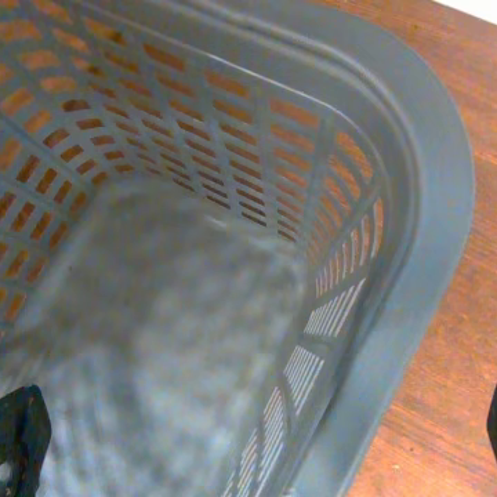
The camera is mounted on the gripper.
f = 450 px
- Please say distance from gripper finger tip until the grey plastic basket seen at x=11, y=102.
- around 298 mm
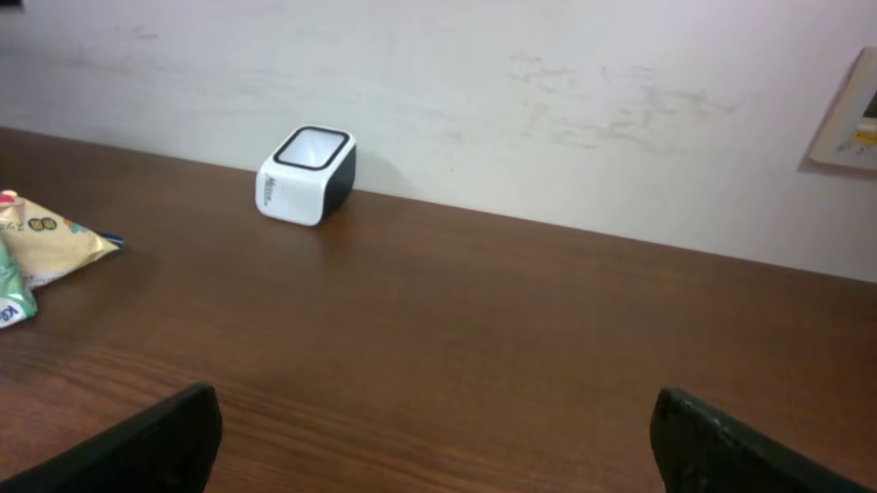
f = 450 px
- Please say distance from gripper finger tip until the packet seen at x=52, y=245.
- around 403 mm
